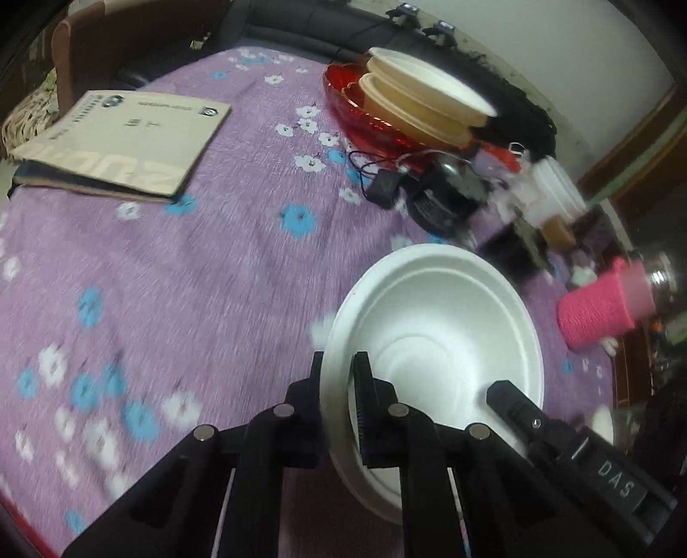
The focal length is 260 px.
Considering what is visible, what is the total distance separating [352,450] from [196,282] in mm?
111

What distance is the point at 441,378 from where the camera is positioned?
0.138 meters

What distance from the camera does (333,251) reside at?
16.6cm

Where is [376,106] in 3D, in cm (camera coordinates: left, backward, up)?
(-3.2, -20.0, 16.9)

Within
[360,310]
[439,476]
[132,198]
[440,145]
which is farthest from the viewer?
[440,145]

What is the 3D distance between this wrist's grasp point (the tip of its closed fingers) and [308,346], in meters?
0.018

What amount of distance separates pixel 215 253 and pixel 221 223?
2.2 centimetres

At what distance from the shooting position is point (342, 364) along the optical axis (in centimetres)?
9.5

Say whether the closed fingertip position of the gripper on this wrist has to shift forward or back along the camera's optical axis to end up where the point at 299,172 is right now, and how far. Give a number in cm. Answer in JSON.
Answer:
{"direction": "forward", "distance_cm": 5.5}

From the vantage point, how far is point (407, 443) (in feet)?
0.199

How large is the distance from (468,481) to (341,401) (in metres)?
0.053

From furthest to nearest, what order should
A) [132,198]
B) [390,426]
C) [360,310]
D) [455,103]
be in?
[455,103] → [132,198] → [360,310] → [390,426]

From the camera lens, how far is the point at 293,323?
5.43 inches

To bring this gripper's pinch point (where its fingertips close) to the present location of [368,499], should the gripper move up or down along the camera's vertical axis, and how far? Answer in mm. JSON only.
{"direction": "down", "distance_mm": 46}

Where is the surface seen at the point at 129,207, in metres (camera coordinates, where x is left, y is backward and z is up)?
(0.137, -0.124, 0.053)

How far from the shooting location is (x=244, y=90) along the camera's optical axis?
21.3 cm

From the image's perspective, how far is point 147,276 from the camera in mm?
116

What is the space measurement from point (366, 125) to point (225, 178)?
135 mm

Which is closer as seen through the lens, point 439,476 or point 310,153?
point 439,476

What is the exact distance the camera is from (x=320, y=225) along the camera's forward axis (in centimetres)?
17.1

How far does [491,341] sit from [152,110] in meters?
0.316

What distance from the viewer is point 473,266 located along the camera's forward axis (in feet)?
0.435

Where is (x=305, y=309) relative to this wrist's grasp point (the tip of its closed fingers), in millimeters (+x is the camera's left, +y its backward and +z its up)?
(20, -13, 24)

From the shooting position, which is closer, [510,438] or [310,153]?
[510,438]

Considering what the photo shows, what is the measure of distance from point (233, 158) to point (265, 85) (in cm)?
15.0

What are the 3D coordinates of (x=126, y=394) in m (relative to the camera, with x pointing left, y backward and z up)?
(0.105, -0.090, -0.051)

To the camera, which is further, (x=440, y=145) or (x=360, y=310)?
(x=440, y=145)
